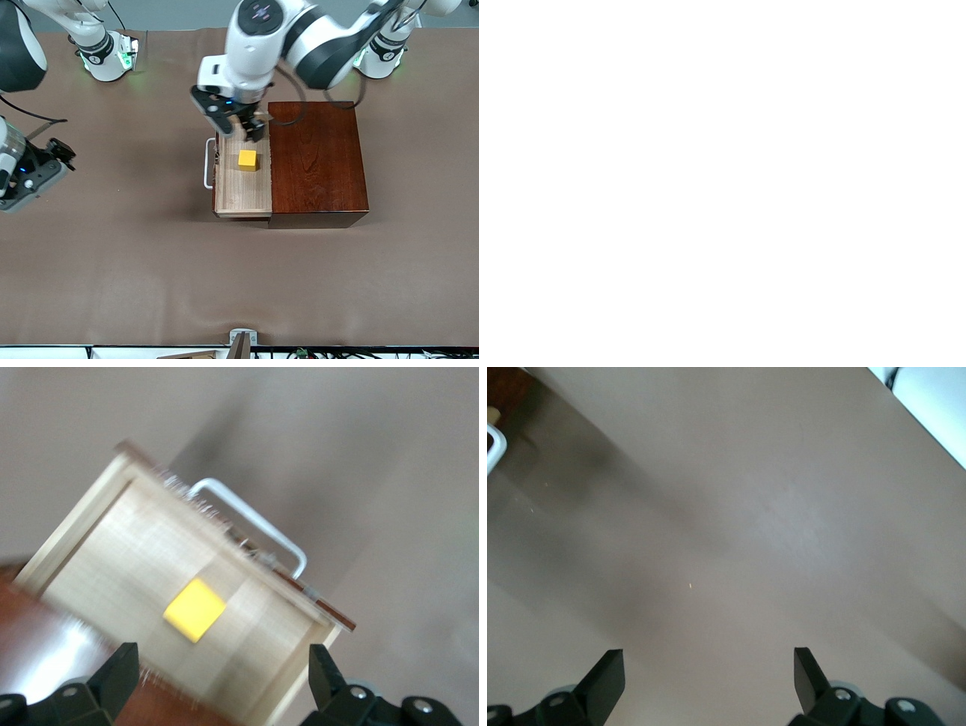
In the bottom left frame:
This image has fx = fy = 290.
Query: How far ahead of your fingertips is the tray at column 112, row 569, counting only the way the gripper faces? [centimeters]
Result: 16.4 cm.
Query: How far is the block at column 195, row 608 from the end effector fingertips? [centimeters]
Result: 16.3 cm.
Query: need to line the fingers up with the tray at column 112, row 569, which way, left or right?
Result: Left.
